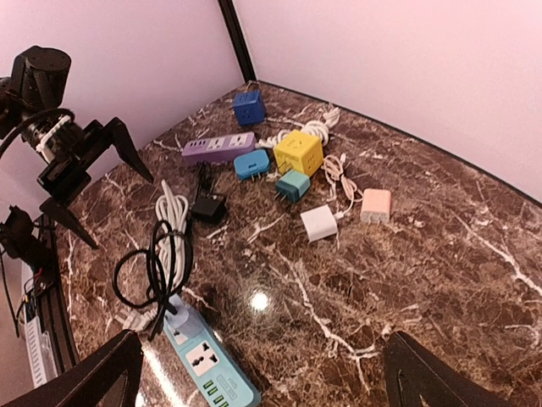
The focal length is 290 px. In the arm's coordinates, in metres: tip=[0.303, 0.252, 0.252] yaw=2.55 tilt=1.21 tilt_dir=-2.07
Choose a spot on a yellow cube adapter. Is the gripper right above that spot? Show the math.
Yellow cube adapter: at (300, 152)
Spot straight below the gripper: (315, 399)
Offset right in the picture ≈ 0.017 m, after correcting for the viewing angle (in raw pixels, the point is left of the landing spot)
Offset up in the picture ≈ 0.345 m
Picture right, in the arm's axes = (cos(yaw), sin(yaw)) = (cos(2.55), sin(2.55)) = (-0.830, 0.558)
Picture up, in the arm's axes = (-sin(yaw), cos(yaw)) = (-0.558, -0.830)
Move = offset right × picture right + offset up × picture up = 0.017 × (-0.830, 0.558) + 0.345 × (-0.558, -0.830) = (-0.207, -0.277) m
Target = tip + move = (0.303, 0.252) + (-0.207, -0.277) = (0.096, -0.025) m
Distance to move = √((-0.207)² + (-0.277)²) = 0.346 m
Lined up (within 0.02 m)? 0.346 ≥ 0.02, so no
